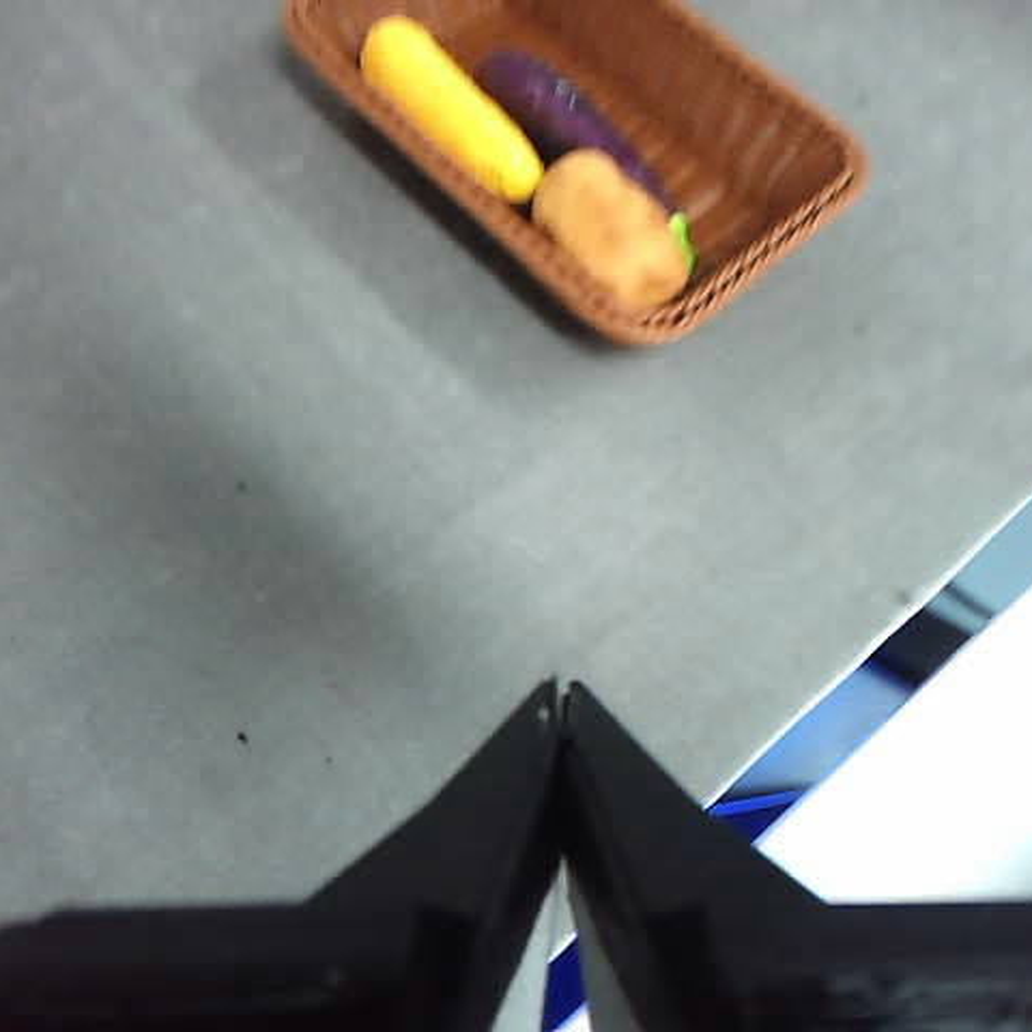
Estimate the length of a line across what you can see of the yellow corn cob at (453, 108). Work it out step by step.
True size: about 3.6 cm
Opposite edges: (428, 134), (475, 87)
Apparent size = sqrt((475 - 428)^2 + (134 - 87)^2) = 66 px
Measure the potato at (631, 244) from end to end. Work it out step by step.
True size: about 9.3 cm
Opposite edges: (550, 167), (679, 290)
Apparent size = sqrt((679 - 550)^2 + (290 - 167)^2) = 178 px
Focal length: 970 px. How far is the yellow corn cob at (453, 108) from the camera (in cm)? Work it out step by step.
Distance from the camera = focal length * true size / apparent size = 970 * 3.6 / 66 = 52.9 cm
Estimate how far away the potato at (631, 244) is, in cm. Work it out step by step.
Distance from the camera = focal length * true size / apparent size = 970 * 9.3 / 178 = 50.7 cm
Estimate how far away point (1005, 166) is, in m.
0.61
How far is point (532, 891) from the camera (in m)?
0.10
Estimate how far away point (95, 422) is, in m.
0.48
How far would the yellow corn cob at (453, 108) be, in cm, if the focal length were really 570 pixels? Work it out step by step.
Distance from the camera = focal length * true size / apparent size = 570 * 3.6 / 66 = 31.1 cm
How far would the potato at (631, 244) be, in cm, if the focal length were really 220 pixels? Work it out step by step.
Distance from the camera = focal length * true size / apparent size = 220 * 9.3 / 178 = 11.5 cm
